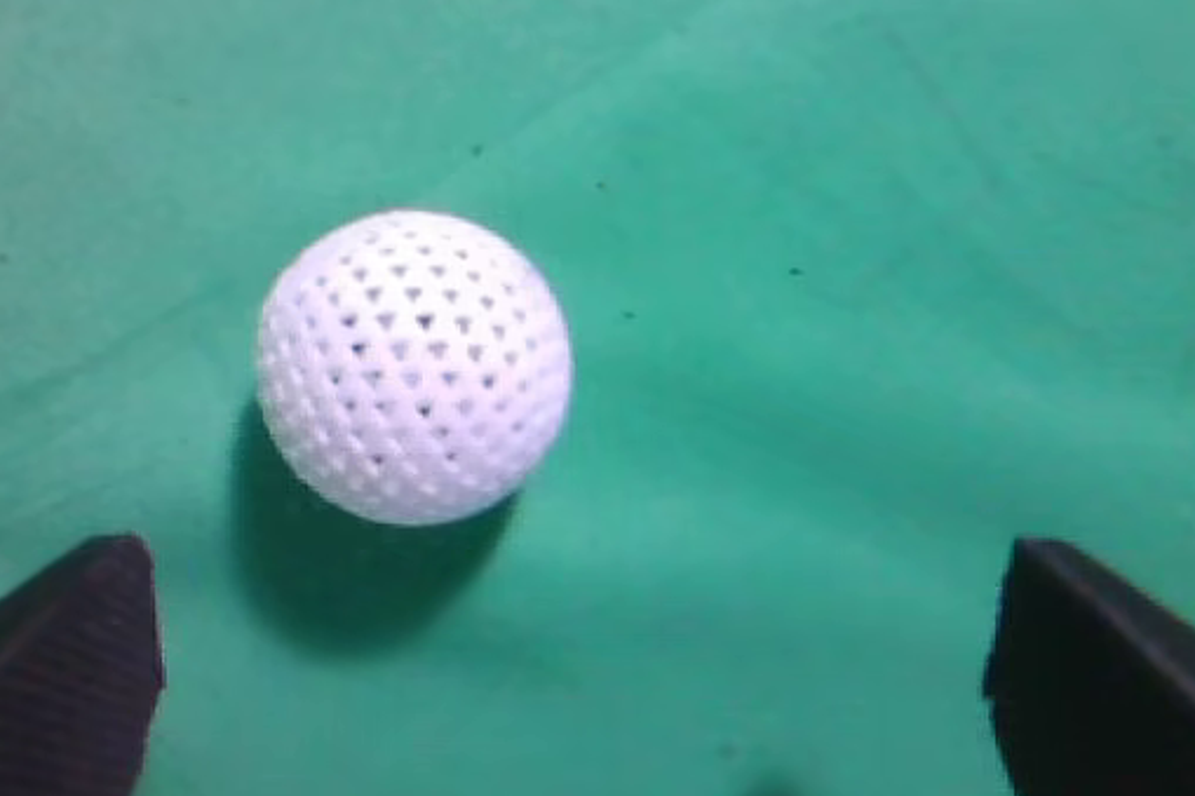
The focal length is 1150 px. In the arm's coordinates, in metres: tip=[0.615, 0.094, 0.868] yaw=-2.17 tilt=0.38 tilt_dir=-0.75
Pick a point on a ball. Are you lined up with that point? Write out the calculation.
Ball: pixel (414, 367)
Spot straight below the gripper: (560, 537)
Offset right in the image: about -0.019 m
Offset up in the image: about 0.027 m
Image right, in the arm's axes = (cos(yaw), sin(yaw)) = (cos(-2.17), sin(-2.17)) = (-0.564, -0.826)
Image up, in the arm's axes = (-sin(yaw), cos(yaw)) = (0.826, -0.564)
Move = offset right * image right + offset up * image up = -0.019 * (-0.564, -0.826) + 0.027 * (0.826, -0.564) = (0.033, 0.000) m
Target = tip + move = (0.615, 0.094) + (0.033, 0.000) = (0.648, 0.094) m
Length of the move = sqrt(0.033^2 + 0.000^2) = 0.033 m
Lined up (within 0.02 m)? 0.033 >= 0.02, so no
